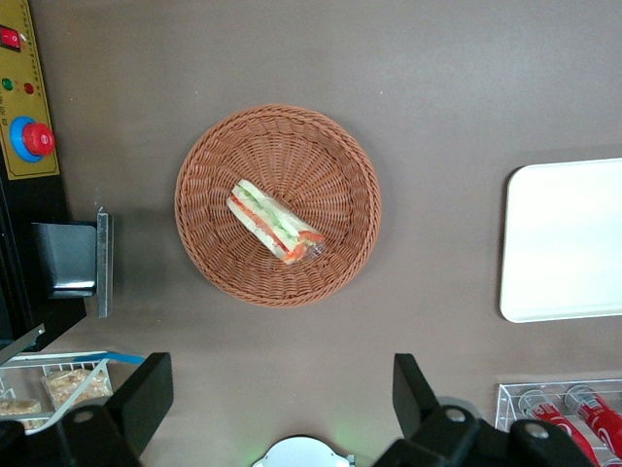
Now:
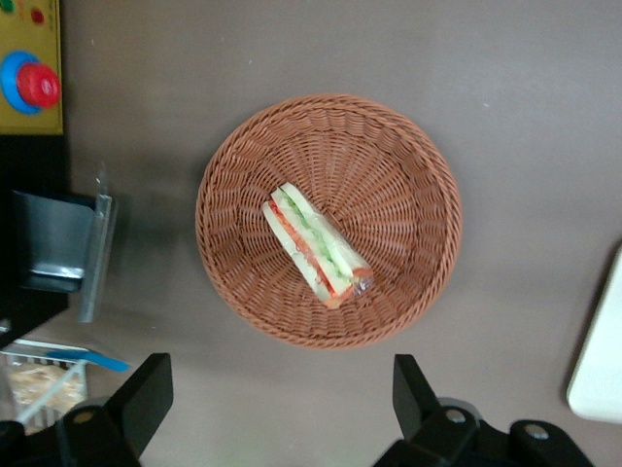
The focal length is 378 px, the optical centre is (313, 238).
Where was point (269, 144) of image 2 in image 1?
[223, 152]
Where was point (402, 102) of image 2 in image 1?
[318, 102]
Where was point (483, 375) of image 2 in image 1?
[432, 306]
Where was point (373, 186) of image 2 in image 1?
[309, 169]
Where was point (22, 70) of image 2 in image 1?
[26, 129]
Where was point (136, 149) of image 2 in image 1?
[119, 176]
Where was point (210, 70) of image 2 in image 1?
[166, 104]
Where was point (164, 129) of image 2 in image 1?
[139, 157]
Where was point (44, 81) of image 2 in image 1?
[42, 135]
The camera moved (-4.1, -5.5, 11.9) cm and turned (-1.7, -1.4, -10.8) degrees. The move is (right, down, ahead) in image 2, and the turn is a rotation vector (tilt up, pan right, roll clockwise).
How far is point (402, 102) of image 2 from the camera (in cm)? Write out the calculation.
Same point in image 1: (318, 102)
Lens distortion: small
Without the rotation = (318, 102) rotated by (1.7, 1.4, 10.8) degrees = (354, 93)
Shift in x = 354 − 402 = -48 px
Pixels from centre = 354 − 313 = 41 px
Depth = (focal length × move right − pixels from centre × move ahead) ÷ shift = (378 × (-4.1) − 41 × 11.9) ÷ (-48) = (-1549.8 − 487.9) ÷ (-48) = -2037.7 ÷ (-48) = 42.5 cm
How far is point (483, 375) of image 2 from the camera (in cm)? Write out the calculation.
Same point in image 1: (432, 306)
Lens distortion: small
Without the rotation = (432, 306) rotated by (1.7, 1.4, 10.8) degrees = (428, 317)
Shift in y = 317 − 375 = -58 px
Pixels from centre = 317 − 238 = 79 px
Depth = (focal length × move down − pixels from centre × move ahead) ÷ shift = (378 × (-5.5) − 79 × 11.9) ÷ (-58) = (-2079 − 940.1) ÷ (-58) = -3019.1 ÷ (-58) = 52.1 cm
